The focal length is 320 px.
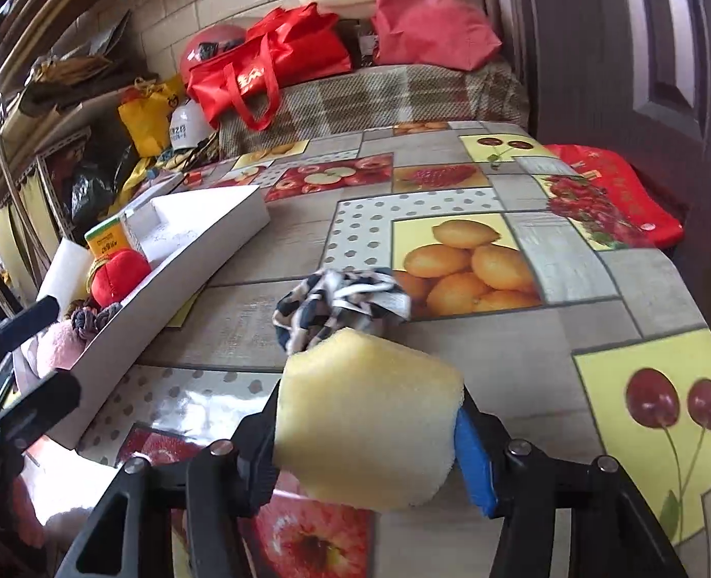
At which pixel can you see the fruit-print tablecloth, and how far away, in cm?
(579,285), 17.3 cm

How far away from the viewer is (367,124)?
2.137 feet

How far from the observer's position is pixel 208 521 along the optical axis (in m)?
0.047

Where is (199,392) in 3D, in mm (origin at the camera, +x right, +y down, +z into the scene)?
(-98, 62, 172)

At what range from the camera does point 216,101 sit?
621mm

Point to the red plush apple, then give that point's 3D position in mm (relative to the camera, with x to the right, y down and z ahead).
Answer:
(117, 275), at (-220, -16, 232)

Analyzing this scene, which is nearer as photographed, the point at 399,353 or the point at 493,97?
the point at 399,353

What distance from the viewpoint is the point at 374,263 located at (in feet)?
0.781

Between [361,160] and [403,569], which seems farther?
[361,160]

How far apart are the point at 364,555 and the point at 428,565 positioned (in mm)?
25

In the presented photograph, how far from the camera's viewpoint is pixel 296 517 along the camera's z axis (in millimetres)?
107

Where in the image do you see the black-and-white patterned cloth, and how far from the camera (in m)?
(340, 300), 0.160 m

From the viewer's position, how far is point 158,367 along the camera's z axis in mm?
194

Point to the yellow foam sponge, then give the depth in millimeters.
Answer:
(368,418), 88 millimeters

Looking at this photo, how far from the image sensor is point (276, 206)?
1.167 feet

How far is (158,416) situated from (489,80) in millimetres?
727

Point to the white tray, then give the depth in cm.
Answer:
[204, 259], 25.3 cm

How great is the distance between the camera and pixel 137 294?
0.640 ft

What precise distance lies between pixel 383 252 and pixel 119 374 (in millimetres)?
231

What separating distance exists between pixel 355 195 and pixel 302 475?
293mm

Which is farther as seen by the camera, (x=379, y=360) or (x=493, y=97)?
(x=493, y=97)

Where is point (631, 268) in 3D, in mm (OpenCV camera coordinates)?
(202, -18, 167)
